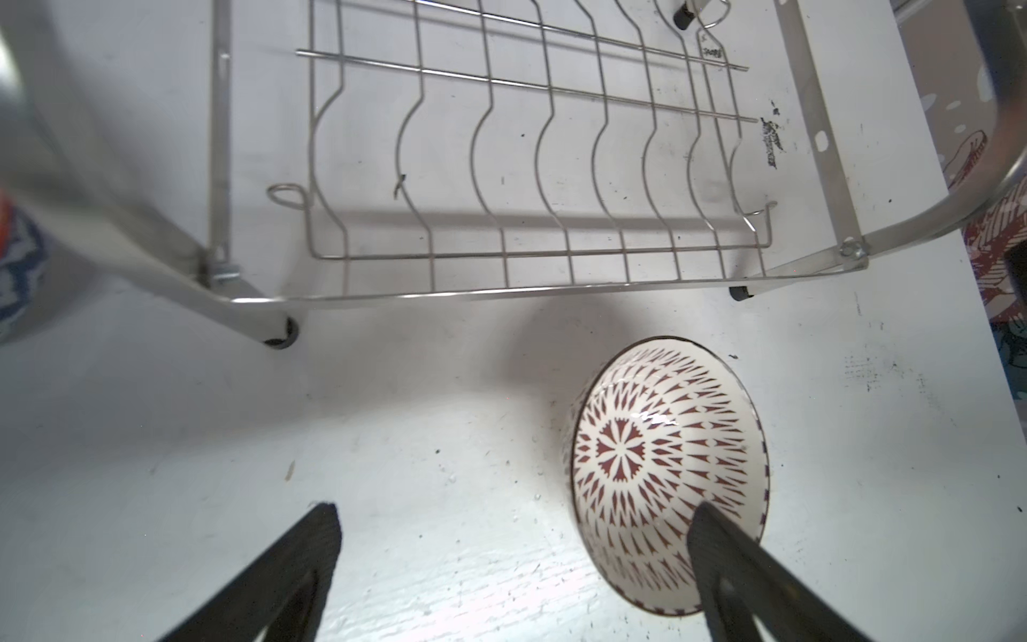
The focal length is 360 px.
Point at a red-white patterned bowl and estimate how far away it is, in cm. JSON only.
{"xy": [668, 446], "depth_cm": 21.9}
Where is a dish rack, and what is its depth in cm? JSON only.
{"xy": [526, 148], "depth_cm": 23.8}
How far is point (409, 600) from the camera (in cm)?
17.5
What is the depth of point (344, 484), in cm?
17.5
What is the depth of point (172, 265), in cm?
8.4
